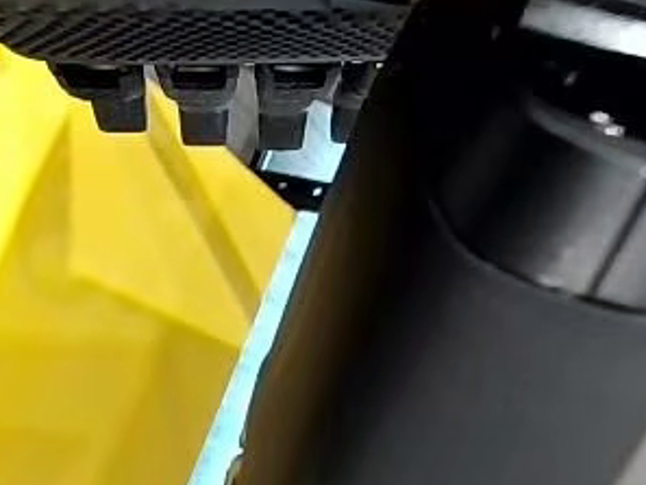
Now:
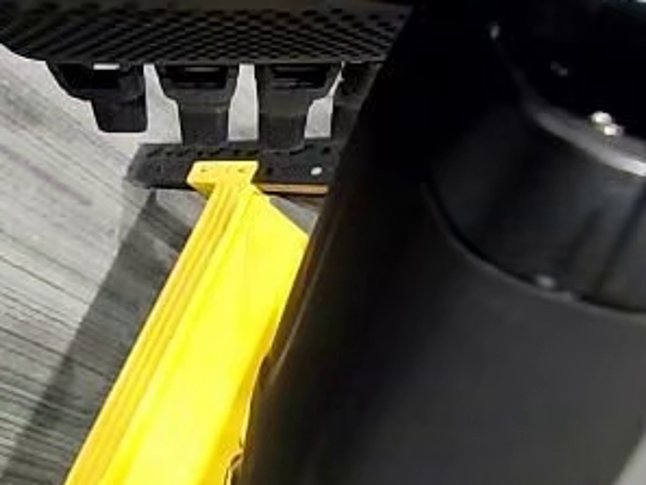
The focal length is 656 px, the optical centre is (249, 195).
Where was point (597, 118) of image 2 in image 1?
on the gripper
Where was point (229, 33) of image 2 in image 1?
on the gripper
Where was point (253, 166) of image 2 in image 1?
out of view
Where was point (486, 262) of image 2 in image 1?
on the gripper
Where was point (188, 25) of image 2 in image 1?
on the gripper
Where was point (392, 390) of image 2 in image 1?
on the gripper
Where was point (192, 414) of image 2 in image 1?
out of view
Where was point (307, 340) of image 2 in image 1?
on the gripper
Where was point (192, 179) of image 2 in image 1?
out of view
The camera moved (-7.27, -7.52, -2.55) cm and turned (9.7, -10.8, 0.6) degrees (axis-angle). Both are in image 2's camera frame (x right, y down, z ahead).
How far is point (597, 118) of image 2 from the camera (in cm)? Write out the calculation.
Match in image 1: it moves with the camera, so can't triangulate
Estimated depth ≈ 5.6 cm
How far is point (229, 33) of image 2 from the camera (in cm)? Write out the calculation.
Match in image 1: it moves with the camera, so can't triangulate
Estimated depth ≈ 9.3 cm
